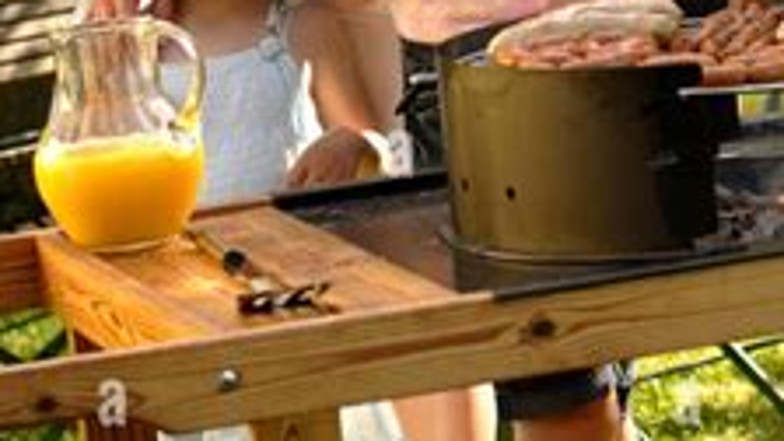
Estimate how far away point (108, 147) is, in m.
2.961
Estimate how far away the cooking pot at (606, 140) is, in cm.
272.3
